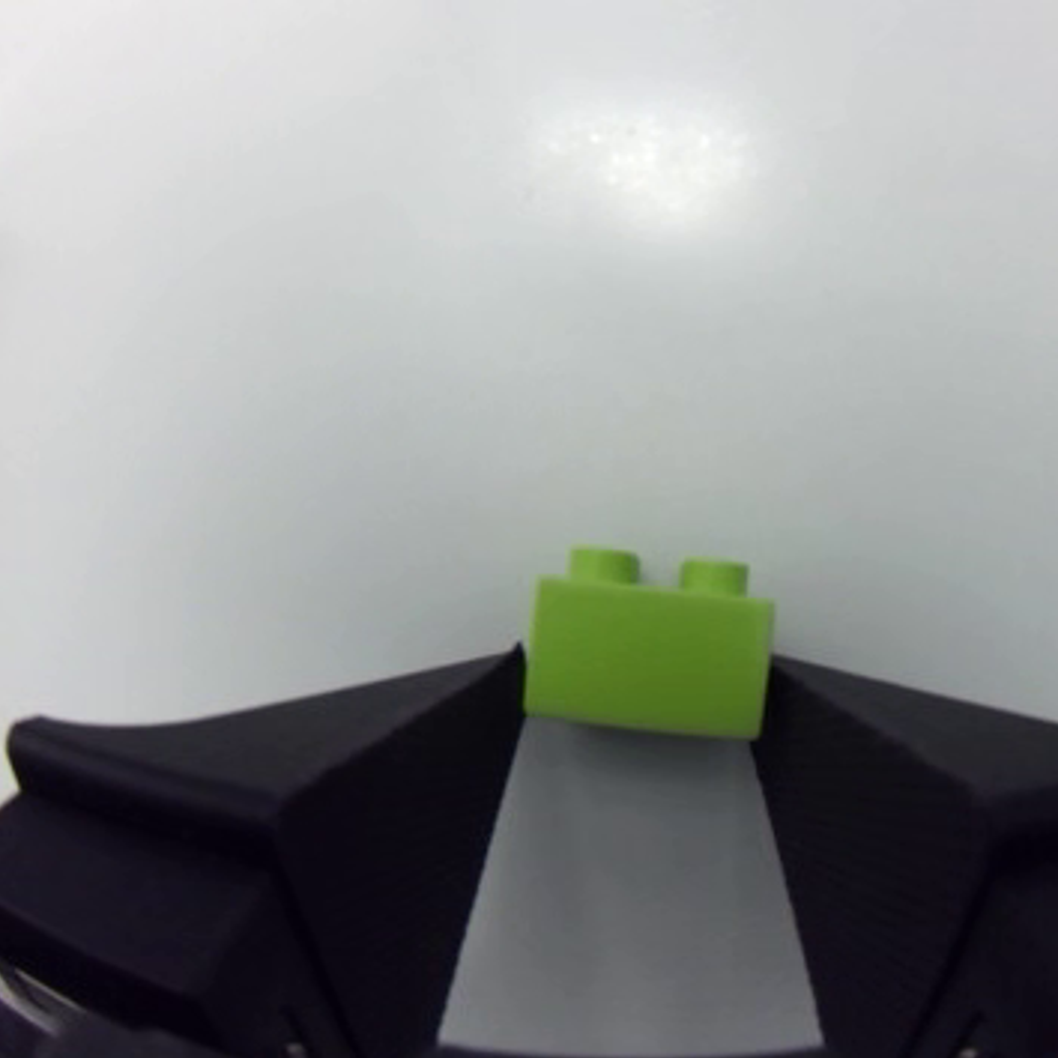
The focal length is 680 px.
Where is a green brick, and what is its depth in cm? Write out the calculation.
Position in the image: (650, 656)
Opposite edges: (530, 630), (768, 654)
Span in pixels = √((768 - 530)² + (654 - 630)²) = 239 px
Actual span ≈ 3.3 cm
Depth = focal length × actual span / span in pixels = 680 × 3.3 / 239 = 9.4 cm
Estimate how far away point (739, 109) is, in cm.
13.1
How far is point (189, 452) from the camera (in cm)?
12.7
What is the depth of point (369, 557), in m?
0.12
